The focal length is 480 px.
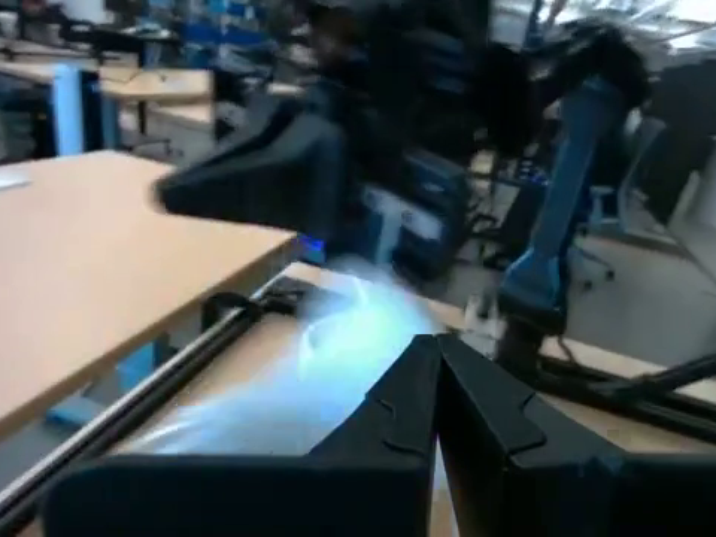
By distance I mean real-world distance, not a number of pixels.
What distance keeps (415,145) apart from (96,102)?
7.196 ft

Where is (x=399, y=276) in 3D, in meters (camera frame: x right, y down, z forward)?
(0.019, 0.004, 0.225)

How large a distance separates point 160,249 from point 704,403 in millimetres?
898

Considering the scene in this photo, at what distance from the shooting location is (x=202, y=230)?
999 millimetres

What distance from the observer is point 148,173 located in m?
1.300

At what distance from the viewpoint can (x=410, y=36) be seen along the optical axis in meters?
0.213

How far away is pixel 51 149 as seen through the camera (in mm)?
2993

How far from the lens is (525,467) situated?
0.053 metres

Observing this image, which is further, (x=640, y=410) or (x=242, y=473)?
(x=640, y=410)

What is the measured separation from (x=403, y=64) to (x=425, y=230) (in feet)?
0.251

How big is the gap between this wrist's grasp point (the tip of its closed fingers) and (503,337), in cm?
57.0

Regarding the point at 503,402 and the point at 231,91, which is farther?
the point at 231,91

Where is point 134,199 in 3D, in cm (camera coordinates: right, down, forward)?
(-49.1, -15.3, 110.6)

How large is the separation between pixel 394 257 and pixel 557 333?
450 mm

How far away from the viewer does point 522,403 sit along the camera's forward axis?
0.069 metres

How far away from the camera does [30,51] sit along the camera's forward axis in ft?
9.305

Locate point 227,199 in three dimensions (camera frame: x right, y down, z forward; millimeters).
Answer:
(-55, -29, 210)

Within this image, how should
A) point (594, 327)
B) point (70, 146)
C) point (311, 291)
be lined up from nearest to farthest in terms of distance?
1. point (311, 291)
2. point (70, 146)
3. point (594, 327)

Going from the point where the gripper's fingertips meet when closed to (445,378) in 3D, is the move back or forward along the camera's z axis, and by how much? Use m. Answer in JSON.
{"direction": "back", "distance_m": 0.024}

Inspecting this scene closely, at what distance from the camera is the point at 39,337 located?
0.615 m

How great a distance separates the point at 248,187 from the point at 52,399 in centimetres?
47.0

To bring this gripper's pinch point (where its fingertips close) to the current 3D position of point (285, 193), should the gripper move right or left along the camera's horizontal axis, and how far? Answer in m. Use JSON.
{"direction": "left", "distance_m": 0.051}

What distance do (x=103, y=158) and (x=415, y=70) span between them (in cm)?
134.6

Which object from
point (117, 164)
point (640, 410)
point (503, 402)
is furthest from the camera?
point (117, 164)

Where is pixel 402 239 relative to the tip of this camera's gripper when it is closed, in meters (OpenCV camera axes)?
(0.001, -0.033, 0.106)

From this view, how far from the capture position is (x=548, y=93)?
0.366 meters

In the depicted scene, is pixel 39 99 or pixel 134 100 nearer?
pixel 134 100
